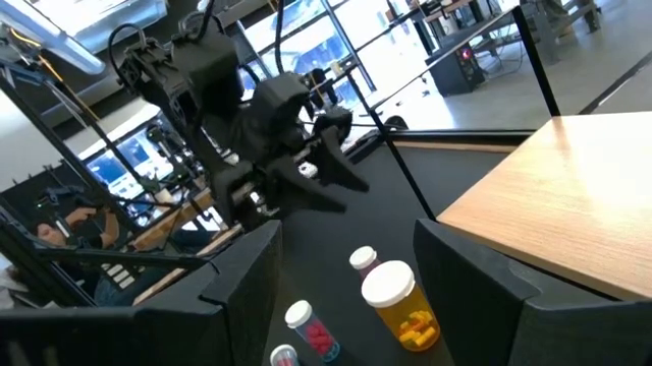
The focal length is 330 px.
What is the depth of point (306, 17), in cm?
350.0
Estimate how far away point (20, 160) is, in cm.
283.8
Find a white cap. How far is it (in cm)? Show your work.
Position in the image: (388, 284)
Opposite edges: (365, 299), (410, 269)
Size in pixels = sqrt((410 - 365)**2 + (299 - 269)**2) = 54 px
True size ~ 4.3 cm
Depth = focal length * true size / size in pixels = 330 * 4.3 / 54 = 26.3 cm
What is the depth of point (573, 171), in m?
0.286
